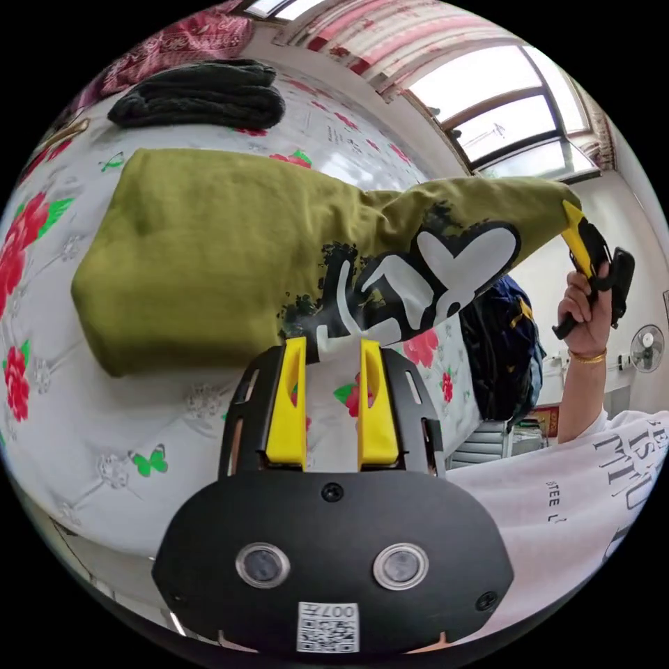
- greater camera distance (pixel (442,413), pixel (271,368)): pixel (442,413)
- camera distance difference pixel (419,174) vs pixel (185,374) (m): 0.883
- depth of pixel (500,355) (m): 0.623
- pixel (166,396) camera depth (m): 0.122
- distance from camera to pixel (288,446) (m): 0.063
